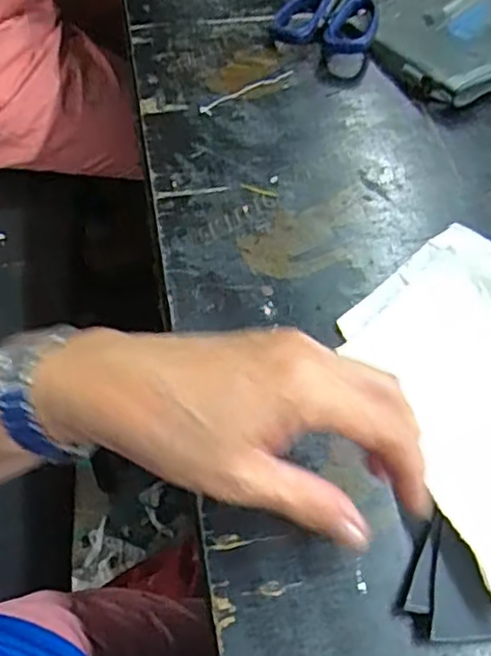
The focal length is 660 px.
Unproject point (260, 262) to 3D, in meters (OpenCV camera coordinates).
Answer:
(0.010, -0.041, 0.421)

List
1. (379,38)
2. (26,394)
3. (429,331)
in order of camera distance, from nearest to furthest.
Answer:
(26,394), (429,331), (379,38)

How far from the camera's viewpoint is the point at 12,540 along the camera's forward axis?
575 millimetres

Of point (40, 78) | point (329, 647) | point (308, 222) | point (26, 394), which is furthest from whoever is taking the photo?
point (40, 78)

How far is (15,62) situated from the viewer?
0.66 metres

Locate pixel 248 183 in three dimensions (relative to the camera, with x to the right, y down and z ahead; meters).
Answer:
(0.002, -0.097, 0.452)

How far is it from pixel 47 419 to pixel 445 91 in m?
0.38

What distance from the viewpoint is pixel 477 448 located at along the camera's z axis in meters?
0.35

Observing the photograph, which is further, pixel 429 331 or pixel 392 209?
pixel 392 209

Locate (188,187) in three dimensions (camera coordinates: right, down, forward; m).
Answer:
(-0.038, -0.094, 0.452)

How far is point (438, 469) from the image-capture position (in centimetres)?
33.2

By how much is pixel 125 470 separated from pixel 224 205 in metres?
0.74

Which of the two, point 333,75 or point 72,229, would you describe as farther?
point 72,229

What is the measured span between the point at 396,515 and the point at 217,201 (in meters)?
0.23

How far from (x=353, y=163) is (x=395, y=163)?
0.098 ft

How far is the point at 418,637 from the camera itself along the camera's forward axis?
0.31 m

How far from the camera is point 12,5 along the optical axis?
2.220 ft

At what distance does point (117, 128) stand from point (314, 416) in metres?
0.54

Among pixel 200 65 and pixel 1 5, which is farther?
pixel 1 5

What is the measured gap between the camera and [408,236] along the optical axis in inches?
17.19

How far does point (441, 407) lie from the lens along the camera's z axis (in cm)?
36.4

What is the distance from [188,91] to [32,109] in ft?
0.81

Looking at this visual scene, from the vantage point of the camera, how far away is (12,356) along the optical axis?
0.28 meters
